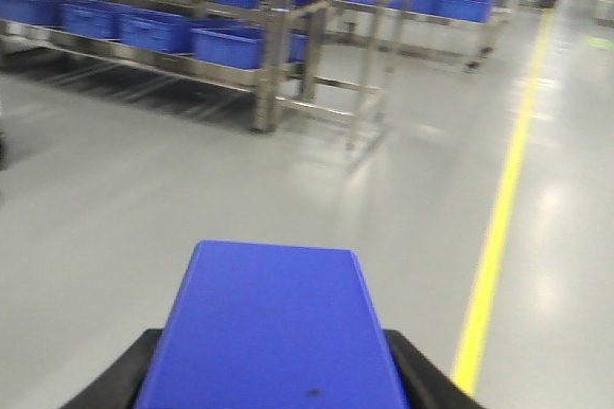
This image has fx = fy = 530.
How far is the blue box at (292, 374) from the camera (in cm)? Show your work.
Real size ≈ 4.5 cm
Endpoints: (147, 374), (398, 374)
Apparent size = 398 − 147 = 251 px
Distance from the camera = focal length × real size / apparent size = 530 × 4.5 / 251 = 9.5 cm
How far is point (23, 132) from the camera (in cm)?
270.9
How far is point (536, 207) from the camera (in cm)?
245.1
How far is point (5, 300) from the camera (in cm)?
162.2
